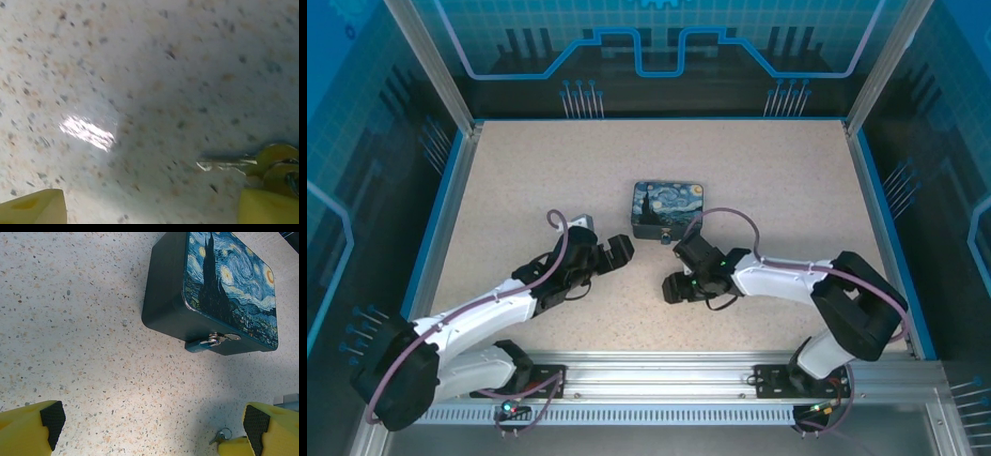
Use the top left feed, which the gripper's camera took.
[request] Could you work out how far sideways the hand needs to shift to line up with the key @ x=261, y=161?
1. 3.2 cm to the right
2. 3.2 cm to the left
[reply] 1
